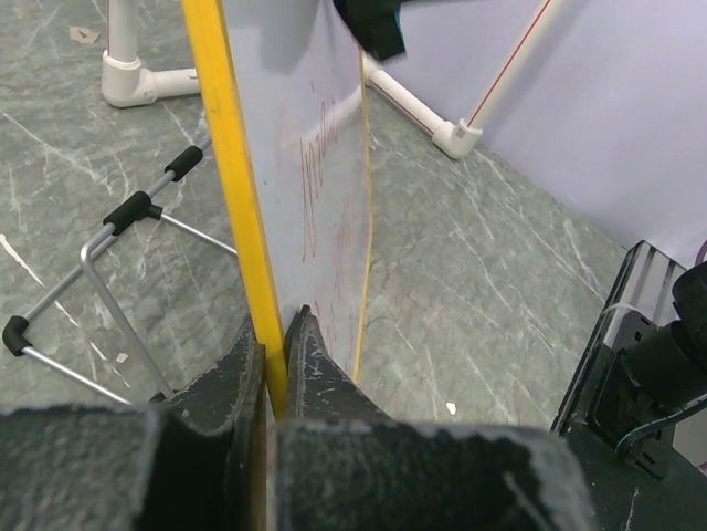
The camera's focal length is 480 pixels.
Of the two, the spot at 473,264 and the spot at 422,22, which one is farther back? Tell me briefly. the spot at 422,22
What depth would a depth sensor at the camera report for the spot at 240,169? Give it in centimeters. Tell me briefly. It's about 9.9 cm away.
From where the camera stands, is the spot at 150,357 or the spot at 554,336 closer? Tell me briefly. The spot at 150,357 sits closer.
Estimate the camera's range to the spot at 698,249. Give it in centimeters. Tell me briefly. Maybe 68.0 cm.
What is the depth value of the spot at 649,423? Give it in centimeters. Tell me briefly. I'd estimate 43.3 cm.
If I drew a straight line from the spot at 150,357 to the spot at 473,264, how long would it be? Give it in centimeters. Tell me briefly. approx 33.9 cm
